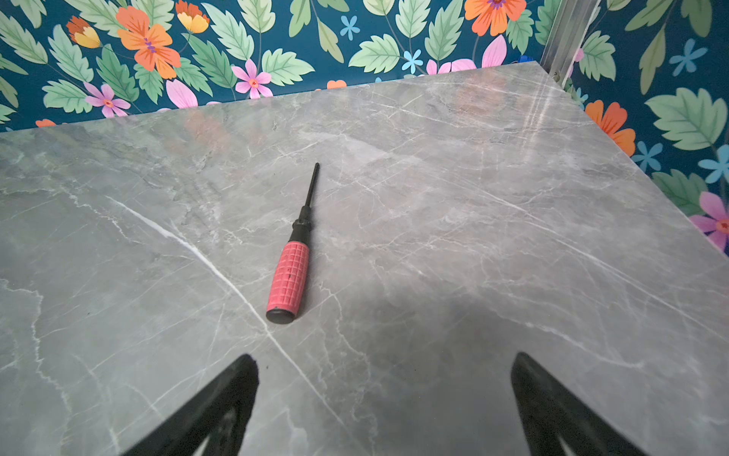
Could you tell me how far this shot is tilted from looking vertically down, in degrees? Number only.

38

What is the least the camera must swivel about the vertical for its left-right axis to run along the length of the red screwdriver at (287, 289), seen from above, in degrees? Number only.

88

